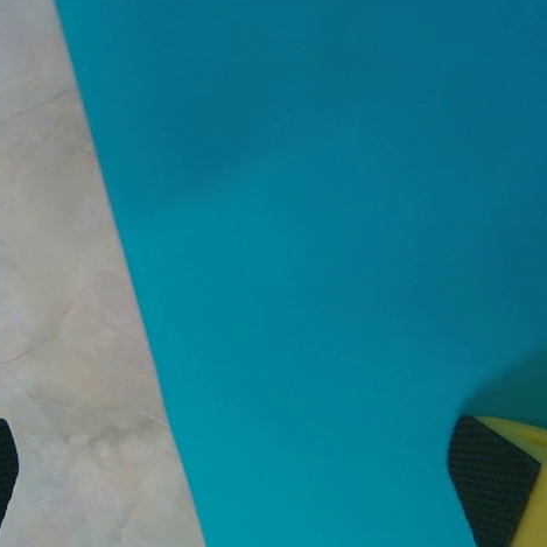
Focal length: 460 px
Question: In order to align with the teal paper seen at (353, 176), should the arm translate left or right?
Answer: From what I can see, right.

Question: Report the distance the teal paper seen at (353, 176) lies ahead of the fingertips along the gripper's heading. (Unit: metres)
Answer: 0.017 metres in the pointing direction.

